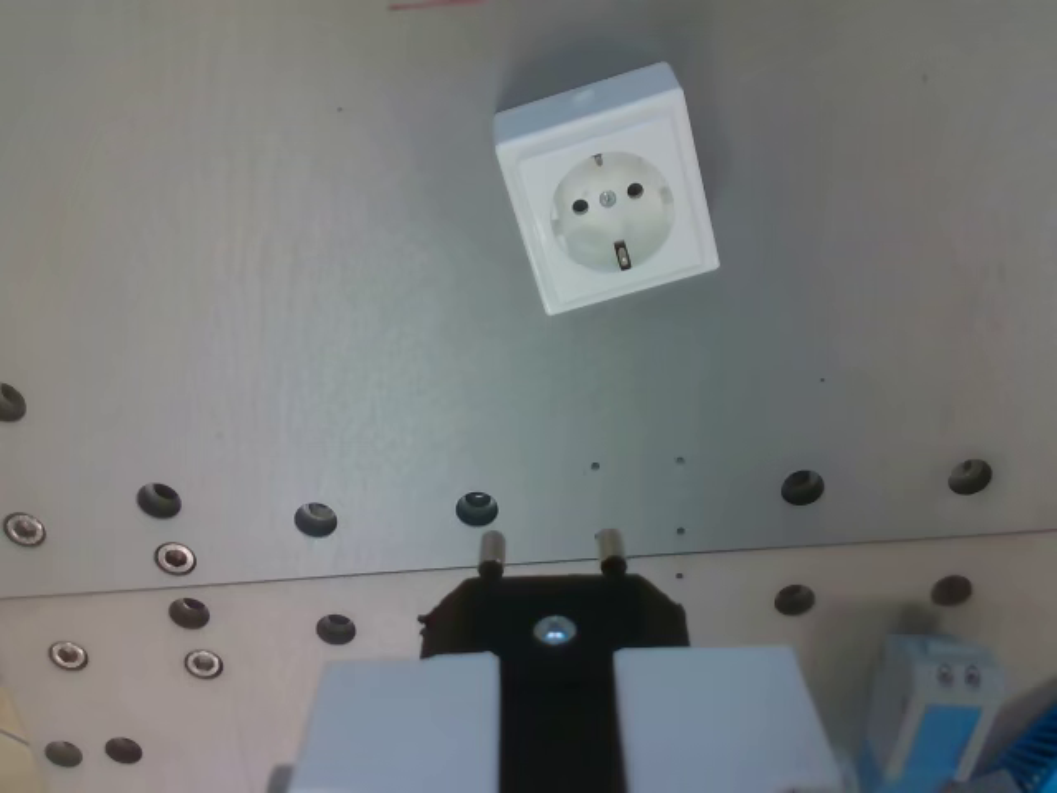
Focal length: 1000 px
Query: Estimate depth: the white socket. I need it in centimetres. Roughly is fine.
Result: about 32 centimeters
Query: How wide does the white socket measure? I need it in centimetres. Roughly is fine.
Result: about 6 centimeters
